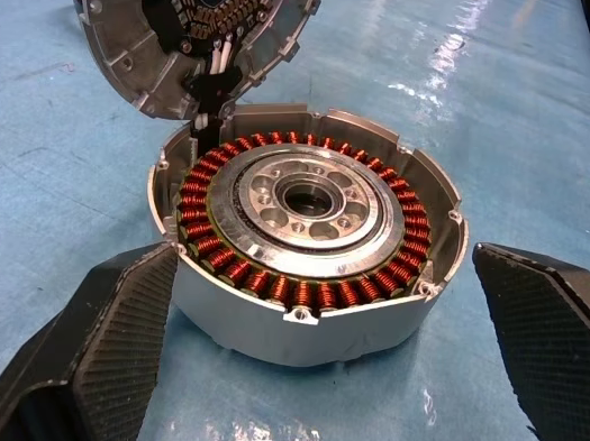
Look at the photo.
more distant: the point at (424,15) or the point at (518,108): the point at (424,15)
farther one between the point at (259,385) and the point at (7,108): the point at (7,108)
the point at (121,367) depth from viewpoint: 7.1 centimeters
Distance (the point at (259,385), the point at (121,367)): 5.2 centimeters
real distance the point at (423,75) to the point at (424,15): 13.1 centimeters
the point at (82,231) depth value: 14.0 centimeters
